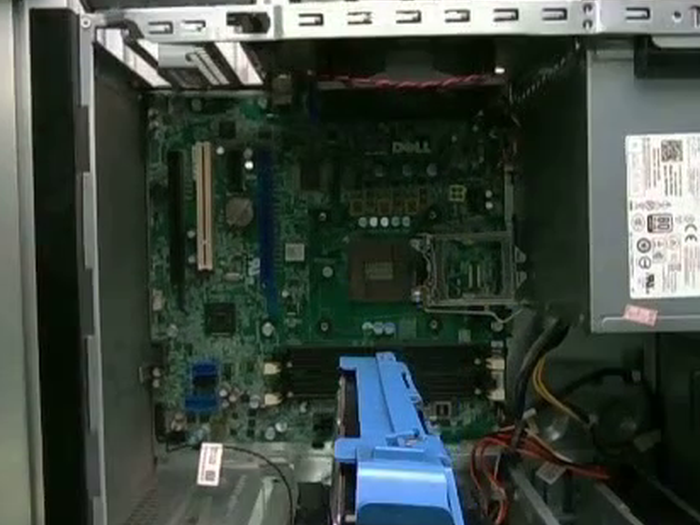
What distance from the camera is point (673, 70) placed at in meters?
0.312

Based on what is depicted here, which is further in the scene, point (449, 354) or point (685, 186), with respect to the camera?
point (449, 354)

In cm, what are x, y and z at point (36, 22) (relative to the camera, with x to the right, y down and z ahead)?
(-14.2, -10.9, 30.1)

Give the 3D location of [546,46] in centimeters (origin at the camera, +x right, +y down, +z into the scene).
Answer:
(9.5, -10.4, 32.3)

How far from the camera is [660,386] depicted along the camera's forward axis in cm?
46.4

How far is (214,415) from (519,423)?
0.203 meters

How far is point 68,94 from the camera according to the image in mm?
304

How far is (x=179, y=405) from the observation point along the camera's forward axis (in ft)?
1.518

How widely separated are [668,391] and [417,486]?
38.6cm

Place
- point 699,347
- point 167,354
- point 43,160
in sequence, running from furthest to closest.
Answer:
point 167,354 → point 699,347 → point 43,160

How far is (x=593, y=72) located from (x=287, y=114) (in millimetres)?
211

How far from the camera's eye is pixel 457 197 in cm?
44.7

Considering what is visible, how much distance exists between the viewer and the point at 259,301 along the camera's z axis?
460 millimetres

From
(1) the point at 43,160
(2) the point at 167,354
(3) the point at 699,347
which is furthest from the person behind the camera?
(2) the point at 167,354

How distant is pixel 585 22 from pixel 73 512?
32.4 centimetres

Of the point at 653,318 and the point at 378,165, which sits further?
the point at 378,165

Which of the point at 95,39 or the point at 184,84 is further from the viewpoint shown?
the point at 184,84

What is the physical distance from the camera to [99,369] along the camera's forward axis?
312mm

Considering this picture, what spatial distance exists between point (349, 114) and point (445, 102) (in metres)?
0.071

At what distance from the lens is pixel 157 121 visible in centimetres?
45.7

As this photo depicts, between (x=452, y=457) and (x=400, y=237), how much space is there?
0.158m

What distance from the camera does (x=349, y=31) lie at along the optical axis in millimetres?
300

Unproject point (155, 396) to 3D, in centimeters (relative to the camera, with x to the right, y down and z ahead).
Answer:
(-13.4, 9.2, 46.2)
